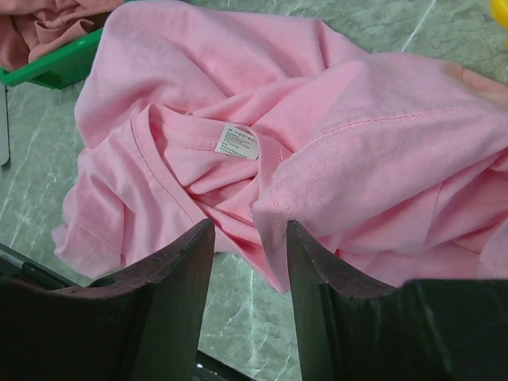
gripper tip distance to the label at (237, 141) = 92 mm
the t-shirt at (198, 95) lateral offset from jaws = 45 mm left
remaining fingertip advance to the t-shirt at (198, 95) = 135 mm
